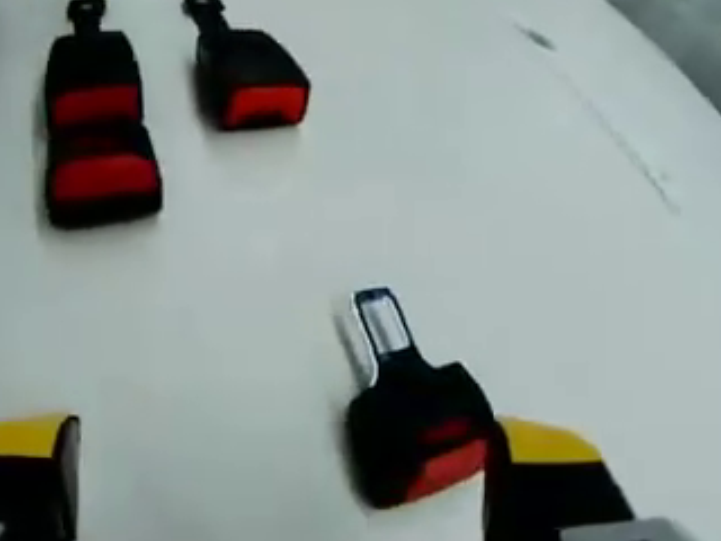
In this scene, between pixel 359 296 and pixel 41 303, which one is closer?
pixel 41 303

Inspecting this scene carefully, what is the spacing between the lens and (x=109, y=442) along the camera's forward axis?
0.14m

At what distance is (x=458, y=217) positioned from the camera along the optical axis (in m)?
0.27

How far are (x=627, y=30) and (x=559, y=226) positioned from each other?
0.78 metres

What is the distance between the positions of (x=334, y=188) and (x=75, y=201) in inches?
5.10

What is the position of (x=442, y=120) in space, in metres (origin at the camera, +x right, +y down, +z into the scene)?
(0.060, -0.102, 0.318)

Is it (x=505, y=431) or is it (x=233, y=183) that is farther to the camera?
(x=233, y=183)

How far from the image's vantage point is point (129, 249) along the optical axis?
18.4 cm

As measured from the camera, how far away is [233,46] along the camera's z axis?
0.24m

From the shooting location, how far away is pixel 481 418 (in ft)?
0.56

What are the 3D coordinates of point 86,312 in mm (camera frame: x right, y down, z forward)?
(-104, 19, 163)

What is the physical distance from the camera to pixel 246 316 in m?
0.19

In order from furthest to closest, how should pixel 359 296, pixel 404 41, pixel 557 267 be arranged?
pixel 404 41, pixel 557 267, pixel 359 296

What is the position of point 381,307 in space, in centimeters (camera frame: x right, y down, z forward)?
(1.0, 1.6, 20.8)

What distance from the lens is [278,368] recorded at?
18.3 centimetres

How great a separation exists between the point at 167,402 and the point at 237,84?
156 mm

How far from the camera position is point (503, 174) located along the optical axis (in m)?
0.31

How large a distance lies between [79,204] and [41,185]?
1.52 inches

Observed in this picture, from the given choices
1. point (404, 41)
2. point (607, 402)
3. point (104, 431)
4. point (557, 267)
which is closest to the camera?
point (104, 431)

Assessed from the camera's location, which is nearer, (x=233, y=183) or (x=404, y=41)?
(x=233, y=183)

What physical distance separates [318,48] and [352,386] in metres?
0.24

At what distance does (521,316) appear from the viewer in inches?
9.71

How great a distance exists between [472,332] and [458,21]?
0.35 meters
